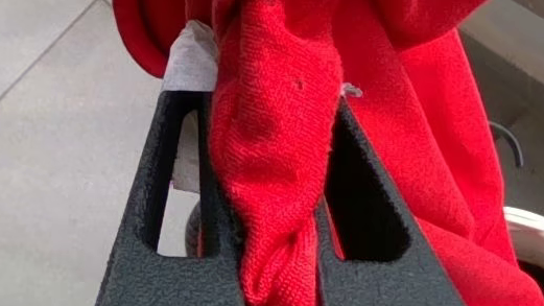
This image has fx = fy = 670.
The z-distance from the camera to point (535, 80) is 76 cm.
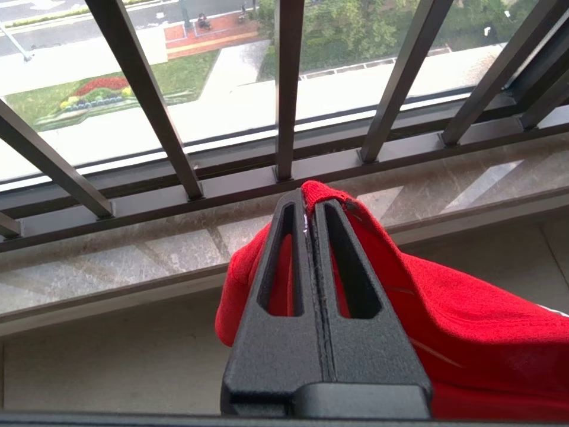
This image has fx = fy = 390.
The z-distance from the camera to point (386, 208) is 62 cm.
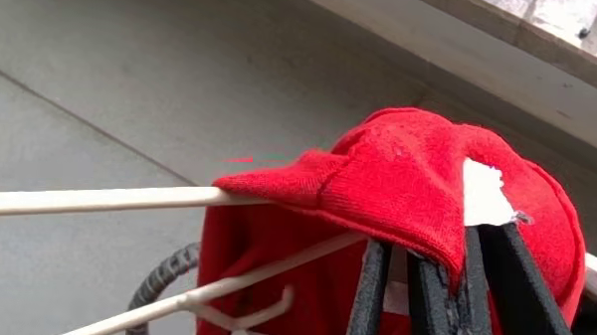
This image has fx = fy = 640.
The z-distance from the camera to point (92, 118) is 86 cm.
